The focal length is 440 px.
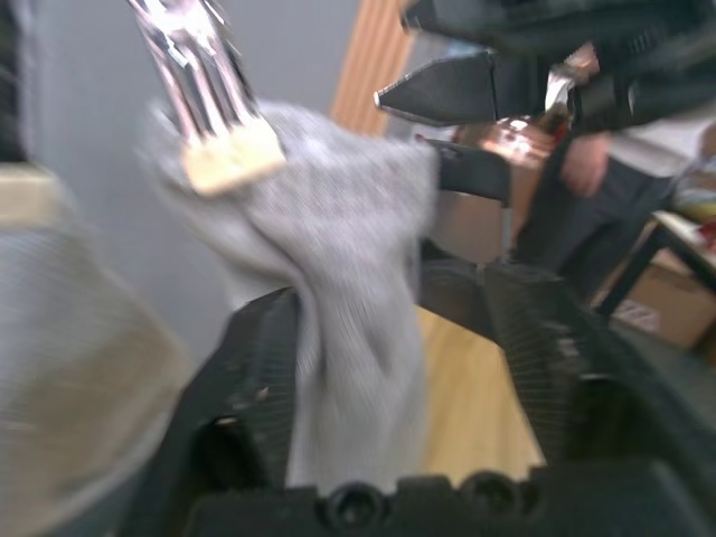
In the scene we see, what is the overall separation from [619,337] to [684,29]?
0.323ft

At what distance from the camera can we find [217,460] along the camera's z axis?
6.5 centimetres

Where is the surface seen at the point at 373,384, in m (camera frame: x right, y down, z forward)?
(0.003, 0.027, 0.098)

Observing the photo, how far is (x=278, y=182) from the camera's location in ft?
0.318

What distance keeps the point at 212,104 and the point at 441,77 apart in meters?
0.110

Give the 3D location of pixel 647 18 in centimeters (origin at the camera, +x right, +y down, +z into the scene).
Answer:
(7.6, -6.6, 11.7)

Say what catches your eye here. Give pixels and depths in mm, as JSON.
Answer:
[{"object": "clipped light grey sock", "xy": [348, 324], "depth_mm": 93}]

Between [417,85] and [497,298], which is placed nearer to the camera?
[497,298]

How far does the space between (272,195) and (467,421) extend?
0.304m

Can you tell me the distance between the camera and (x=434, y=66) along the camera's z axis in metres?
0.175

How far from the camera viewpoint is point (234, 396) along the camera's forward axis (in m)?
0.066

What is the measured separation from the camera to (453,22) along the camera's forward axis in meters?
0.112

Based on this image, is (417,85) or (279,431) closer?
(279,431)

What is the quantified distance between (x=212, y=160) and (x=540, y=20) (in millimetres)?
90

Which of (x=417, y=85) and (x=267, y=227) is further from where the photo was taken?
(x=417, y=85)

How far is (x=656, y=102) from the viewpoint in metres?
0.128

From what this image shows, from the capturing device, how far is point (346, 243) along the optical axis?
0.095m

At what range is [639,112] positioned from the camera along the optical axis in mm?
133
